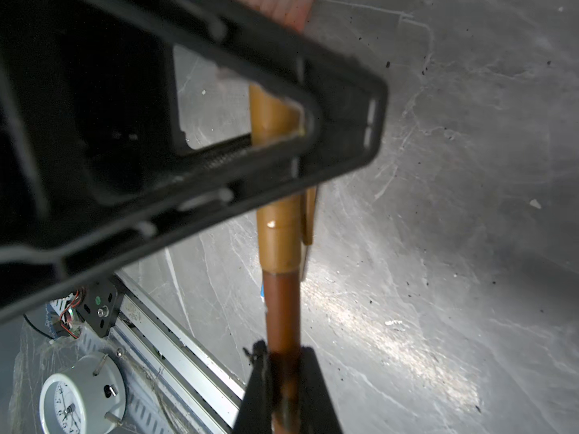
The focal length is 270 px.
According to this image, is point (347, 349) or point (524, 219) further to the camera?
point (347, 349)

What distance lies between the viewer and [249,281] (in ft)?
0.825

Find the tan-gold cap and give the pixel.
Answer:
(276, 239)

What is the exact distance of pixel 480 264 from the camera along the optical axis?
0.593 ft

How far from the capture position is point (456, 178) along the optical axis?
18.6 centimetres

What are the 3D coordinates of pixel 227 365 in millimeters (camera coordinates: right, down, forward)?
(-61, 134, 262)

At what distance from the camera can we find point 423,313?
0.194 metres

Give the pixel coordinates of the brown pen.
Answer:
(280, 305)

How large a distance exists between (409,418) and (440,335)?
0.062m

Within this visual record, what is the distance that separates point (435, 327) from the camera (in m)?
0.191

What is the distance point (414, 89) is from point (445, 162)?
0.054 m

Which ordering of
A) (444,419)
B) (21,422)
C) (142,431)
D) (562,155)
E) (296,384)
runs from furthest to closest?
(21,422)
(142,431)
(444,419)
(562,155)
(296,384)

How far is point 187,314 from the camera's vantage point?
11.17 inches

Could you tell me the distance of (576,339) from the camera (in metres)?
0.163

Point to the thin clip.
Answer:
(309,219)

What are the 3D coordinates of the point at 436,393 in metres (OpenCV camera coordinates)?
(0.100, 0.112, 0.191)

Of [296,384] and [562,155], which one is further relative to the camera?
[562,155]

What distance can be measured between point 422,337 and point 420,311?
0.056 feet

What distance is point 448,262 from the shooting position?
0.616 ft

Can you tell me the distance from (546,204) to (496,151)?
4.0 centimetres
